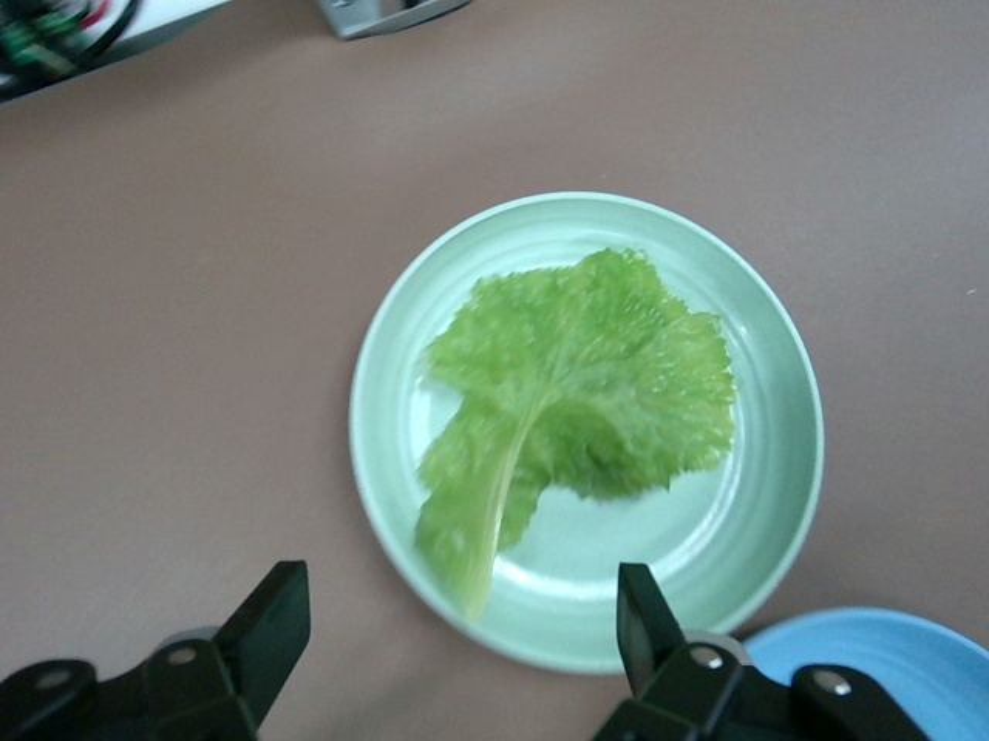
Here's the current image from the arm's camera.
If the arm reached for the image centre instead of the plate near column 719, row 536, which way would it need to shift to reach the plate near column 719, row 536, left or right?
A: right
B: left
A
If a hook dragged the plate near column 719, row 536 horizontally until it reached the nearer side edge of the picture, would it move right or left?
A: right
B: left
A
